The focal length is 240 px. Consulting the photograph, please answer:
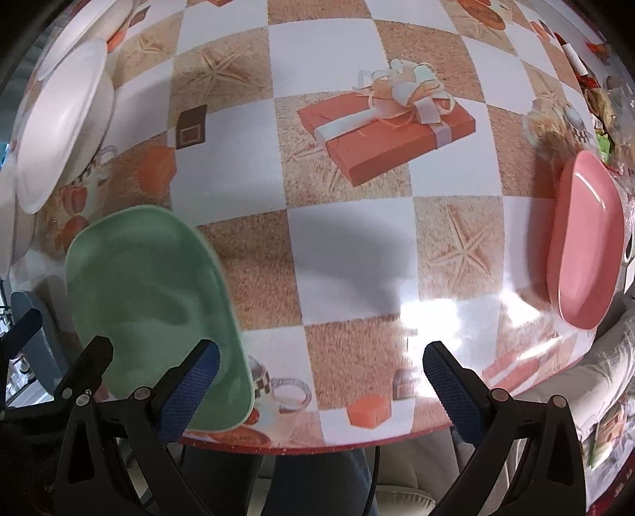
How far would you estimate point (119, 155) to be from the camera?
0.381ft

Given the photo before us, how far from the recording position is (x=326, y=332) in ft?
0.458

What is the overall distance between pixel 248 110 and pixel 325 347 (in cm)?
14.6

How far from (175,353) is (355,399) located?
12.8 cm

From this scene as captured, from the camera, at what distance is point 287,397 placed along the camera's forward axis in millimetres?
150

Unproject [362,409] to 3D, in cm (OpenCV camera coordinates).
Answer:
(3.4, 10.0, 15.3)

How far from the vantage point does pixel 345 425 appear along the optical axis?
15.6cm

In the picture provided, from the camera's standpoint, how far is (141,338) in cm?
13.9

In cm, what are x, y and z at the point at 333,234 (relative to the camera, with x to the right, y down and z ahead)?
(1.0, -1.9, 12.9)

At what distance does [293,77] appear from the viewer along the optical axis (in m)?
0.108

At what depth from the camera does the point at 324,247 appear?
13.0cm

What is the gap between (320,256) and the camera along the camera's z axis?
0.432ft

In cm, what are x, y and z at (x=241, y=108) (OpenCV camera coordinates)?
(-4.2, -9.2, 11.3)

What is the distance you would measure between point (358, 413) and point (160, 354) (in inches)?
5.87

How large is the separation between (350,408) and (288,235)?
125 mm

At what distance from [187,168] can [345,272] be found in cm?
11.0

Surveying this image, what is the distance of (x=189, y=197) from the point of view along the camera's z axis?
124mm
